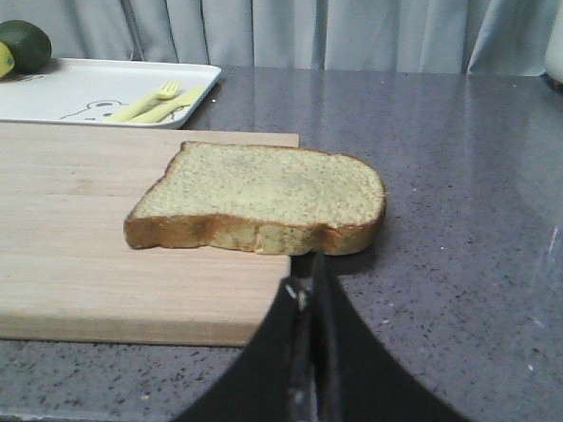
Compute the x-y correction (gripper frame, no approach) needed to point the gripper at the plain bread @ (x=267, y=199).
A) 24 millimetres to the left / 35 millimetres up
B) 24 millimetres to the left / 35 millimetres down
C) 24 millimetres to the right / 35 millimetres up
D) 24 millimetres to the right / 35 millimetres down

B) 24 millimetres to the left / 35 millimetres down

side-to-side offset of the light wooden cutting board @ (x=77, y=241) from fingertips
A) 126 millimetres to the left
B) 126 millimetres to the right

A) 126 millimetres to the left

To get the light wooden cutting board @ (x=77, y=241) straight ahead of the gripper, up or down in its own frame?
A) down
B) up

A) down

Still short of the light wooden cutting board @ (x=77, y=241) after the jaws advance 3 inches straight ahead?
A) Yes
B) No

A) Yes

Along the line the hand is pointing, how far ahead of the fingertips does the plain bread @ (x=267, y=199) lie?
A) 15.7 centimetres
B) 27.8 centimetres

A) 15.7 centimetres

